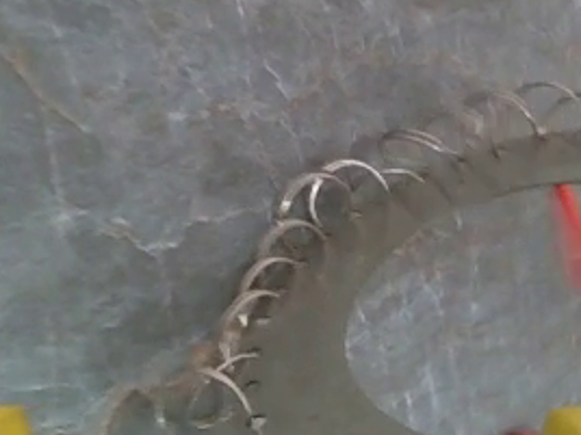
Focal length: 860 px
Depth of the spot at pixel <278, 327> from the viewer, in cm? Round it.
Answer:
21
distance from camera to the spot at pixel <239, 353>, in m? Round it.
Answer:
0.20
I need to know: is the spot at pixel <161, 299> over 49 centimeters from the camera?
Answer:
nope
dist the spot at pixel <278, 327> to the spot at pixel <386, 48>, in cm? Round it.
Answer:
11
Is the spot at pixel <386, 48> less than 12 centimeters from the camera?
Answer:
nope
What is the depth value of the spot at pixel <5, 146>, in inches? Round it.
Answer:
7
